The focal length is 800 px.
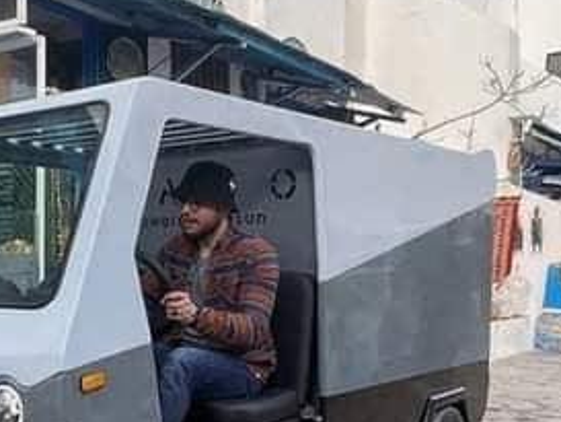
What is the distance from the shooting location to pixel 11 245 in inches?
108

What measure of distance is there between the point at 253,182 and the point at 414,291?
0.95 metres

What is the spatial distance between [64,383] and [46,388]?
0.17 ft

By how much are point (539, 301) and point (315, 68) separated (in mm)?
5203

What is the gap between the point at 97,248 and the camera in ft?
7.86

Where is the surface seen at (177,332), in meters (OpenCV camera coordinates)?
(-0.44, 0.51, 3.35)

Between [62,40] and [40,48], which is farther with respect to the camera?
[62,40]

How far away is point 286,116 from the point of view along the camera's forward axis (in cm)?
328

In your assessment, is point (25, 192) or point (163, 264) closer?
point (25, 192)

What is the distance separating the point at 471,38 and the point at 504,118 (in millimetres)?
1727

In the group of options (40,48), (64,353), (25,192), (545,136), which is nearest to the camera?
(64,353)

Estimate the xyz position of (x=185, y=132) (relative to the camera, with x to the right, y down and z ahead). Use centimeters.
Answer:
(-40, -32, 334)

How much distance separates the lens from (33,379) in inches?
85.7

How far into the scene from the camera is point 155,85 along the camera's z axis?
8.72 feet

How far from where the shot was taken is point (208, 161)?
389 centimetres

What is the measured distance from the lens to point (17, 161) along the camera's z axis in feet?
9.90

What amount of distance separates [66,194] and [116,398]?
2.38 feet

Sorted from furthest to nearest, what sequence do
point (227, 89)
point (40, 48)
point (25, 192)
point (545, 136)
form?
point (545, 136) → point (227, 89) → point (40, 48) → point (25, 192)

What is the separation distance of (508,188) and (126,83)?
1110 cm

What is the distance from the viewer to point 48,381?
7.13 feet

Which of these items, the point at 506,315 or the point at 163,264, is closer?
the point at 163,264

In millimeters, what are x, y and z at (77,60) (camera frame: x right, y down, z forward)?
(-2240, -1643, 8664)

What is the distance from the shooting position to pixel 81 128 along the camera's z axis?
269 centimetres
